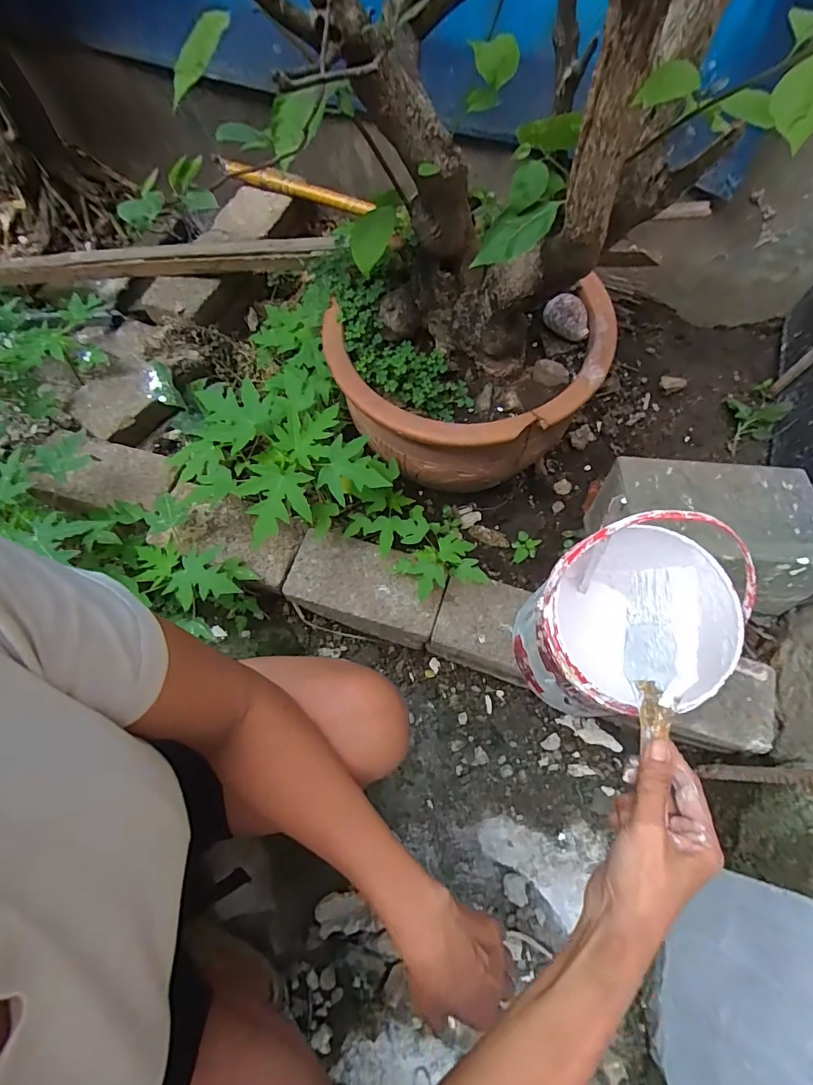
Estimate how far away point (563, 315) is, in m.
0.605
